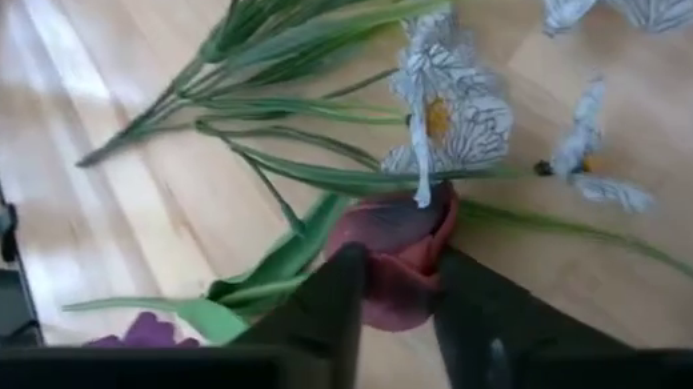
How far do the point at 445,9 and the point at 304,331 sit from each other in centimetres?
9.4

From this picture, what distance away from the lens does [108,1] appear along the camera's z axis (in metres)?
0.284

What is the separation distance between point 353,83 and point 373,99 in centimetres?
1.1

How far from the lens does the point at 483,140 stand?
10.5cm

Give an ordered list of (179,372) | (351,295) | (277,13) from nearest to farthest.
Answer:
(179,372) → (351,295) → (277,13)

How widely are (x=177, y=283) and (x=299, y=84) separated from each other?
126 millimetres

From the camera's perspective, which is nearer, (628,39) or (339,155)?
(628,39)

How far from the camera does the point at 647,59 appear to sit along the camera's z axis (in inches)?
3.75

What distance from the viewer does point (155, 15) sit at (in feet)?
0.796

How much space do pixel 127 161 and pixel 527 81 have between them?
9.30 inches

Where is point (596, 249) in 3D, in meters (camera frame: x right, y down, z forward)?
(0.060, 0.013, 0.102)

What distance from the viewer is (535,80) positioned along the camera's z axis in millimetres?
111

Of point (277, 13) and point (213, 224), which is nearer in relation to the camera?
point (277, 13)

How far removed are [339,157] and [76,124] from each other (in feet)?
0.853

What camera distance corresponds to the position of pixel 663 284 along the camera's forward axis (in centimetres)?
9.4

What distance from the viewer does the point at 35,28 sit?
1.277 feet

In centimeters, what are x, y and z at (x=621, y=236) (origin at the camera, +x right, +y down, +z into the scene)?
(6.4, 1.0, 9.9)

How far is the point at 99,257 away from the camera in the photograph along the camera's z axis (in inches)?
11.42

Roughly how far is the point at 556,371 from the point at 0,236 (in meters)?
0.525

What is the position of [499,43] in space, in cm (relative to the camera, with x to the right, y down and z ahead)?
(4.2, -4.2, 11.7)

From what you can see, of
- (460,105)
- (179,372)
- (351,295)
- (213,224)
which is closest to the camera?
(179,372)

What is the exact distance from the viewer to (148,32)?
0.811ft

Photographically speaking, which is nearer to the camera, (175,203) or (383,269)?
(383,269)
